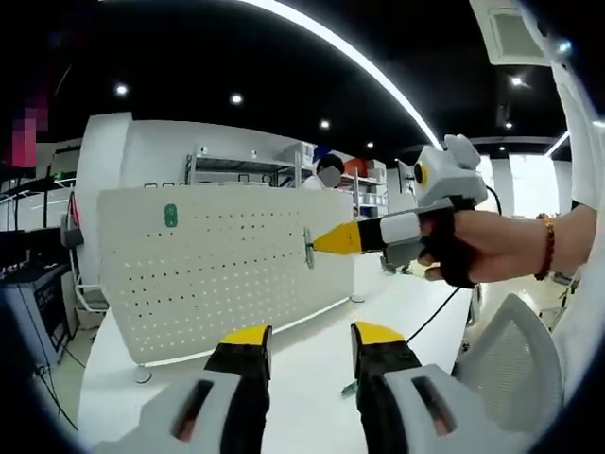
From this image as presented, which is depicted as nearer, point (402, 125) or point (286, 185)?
point (286, 185)

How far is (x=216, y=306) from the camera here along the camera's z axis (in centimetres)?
38.1

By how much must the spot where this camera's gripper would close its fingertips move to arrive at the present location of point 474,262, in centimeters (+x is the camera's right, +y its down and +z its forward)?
(15.9, -2.1, 1.4)

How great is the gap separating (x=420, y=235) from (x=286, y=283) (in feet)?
1.356

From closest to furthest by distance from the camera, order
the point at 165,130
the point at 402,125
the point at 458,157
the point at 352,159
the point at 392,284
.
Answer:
the point at 458,157 < the point at 392,284 < the point at 165,130 < the point at 402,125 < the point at 352,159

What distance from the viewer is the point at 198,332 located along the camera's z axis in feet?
1.145

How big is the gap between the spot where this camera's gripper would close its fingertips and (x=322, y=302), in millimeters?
504

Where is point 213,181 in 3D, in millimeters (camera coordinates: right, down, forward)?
(-1356, -718, 2582)

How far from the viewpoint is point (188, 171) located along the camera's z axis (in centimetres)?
231.3

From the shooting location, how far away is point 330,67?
2.033m

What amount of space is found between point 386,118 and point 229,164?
3.241m

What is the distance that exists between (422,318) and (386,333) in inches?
20.54

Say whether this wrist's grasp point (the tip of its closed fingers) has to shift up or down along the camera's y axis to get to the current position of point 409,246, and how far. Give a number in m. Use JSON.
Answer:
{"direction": "up", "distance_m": 0.038}

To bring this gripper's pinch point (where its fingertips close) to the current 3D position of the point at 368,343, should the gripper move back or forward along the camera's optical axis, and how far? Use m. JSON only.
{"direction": "back", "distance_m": 0.042}

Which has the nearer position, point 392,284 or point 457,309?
point 457,309

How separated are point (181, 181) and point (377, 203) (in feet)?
13.637

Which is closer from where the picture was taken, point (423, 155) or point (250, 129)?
point (423, 155)

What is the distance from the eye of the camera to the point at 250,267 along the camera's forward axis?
436mm

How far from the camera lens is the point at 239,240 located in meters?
0.416

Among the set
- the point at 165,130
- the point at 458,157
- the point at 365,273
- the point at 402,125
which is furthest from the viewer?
the point at 402,125

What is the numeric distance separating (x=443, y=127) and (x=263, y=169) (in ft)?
13.594

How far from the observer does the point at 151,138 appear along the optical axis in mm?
1907

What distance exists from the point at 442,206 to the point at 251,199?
383mm

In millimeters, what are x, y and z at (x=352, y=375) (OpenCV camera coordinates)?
(85, 277, 303)

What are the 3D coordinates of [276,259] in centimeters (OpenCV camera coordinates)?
(-7.6, 6.9, 48.1)

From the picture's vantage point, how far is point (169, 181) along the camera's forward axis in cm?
217.2

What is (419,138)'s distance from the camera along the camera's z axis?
14.208ft
